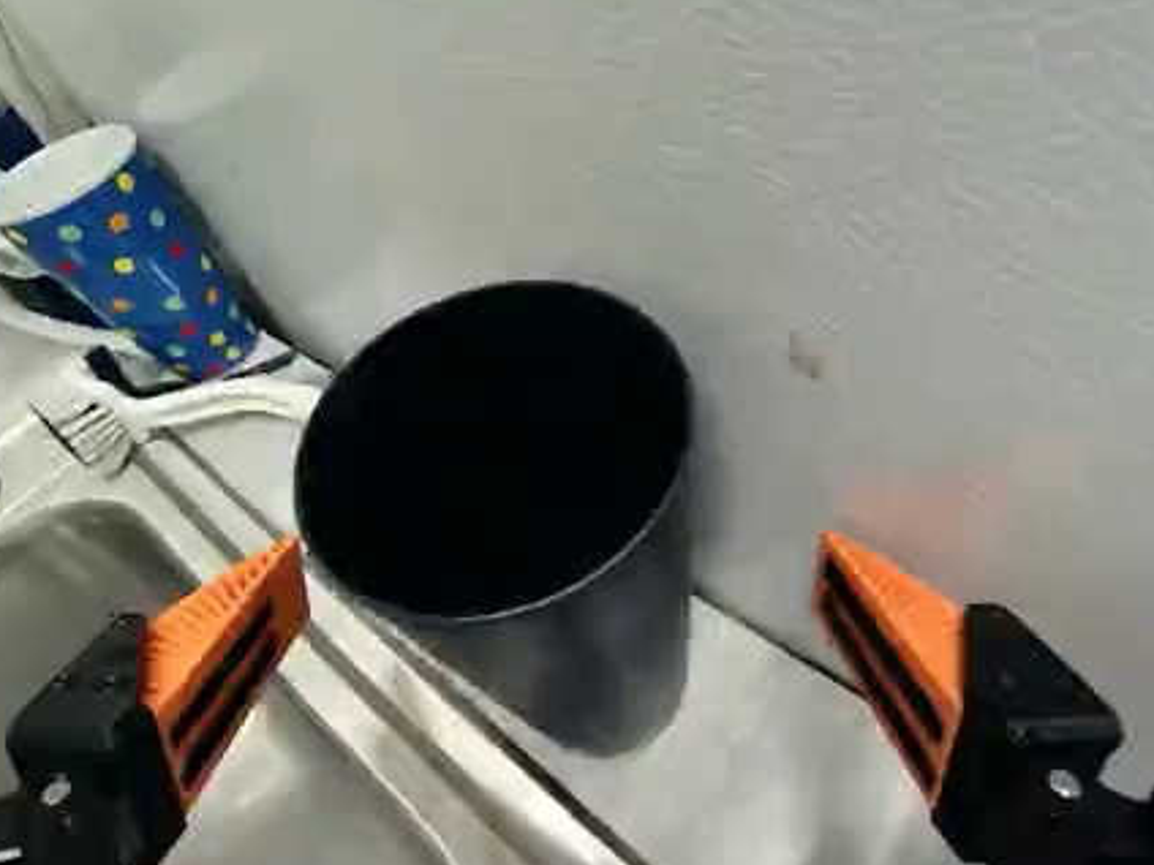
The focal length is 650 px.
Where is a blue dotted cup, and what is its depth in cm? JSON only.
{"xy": [96, 221], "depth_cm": 33.5}
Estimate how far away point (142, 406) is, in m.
0.383
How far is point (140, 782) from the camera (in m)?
0.110
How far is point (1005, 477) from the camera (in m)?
0.125
